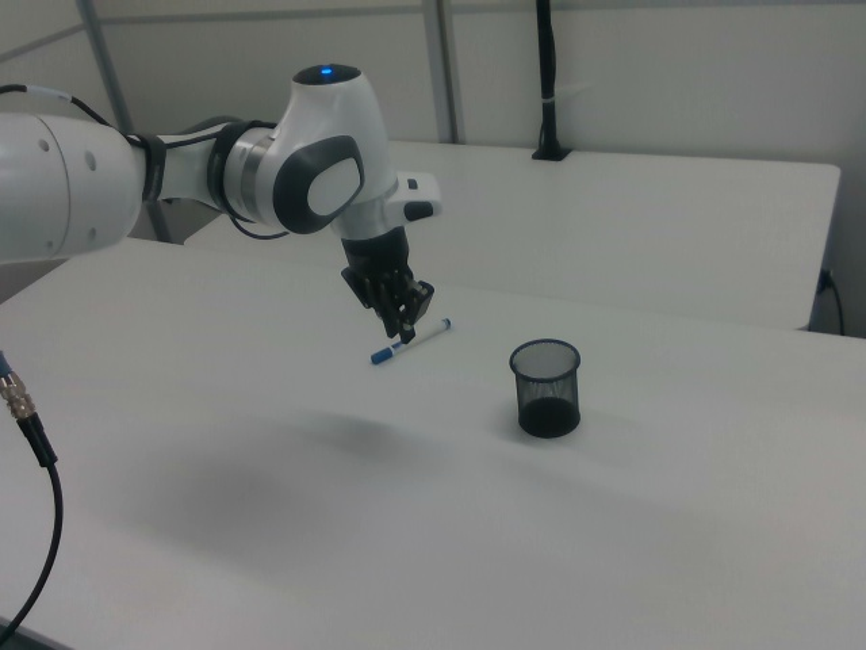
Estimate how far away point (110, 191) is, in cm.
61.8
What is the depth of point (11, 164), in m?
0.564
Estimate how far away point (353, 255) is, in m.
0.936
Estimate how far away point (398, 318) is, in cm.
100.9
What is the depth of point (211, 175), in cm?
82.6
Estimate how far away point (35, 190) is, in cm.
57.5
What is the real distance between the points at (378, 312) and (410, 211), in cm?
17.3
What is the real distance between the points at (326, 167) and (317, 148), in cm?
2.2
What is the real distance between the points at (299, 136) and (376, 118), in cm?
9.5
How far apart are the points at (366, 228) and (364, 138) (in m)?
0.103
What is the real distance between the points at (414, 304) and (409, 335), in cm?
7.4
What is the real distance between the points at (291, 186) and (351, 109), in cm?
10.5
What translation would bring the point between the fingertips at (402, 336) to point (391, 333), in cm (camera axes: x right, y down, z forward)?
-1.4, -0.3, 0.0
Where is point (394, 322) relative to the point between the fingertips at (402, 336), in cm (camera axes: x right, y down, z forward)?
-1.0, -1.7, -0.2
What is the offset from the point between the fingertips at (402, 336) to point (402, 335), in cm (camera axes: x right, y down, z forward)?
0.1, -0.2, -2.5
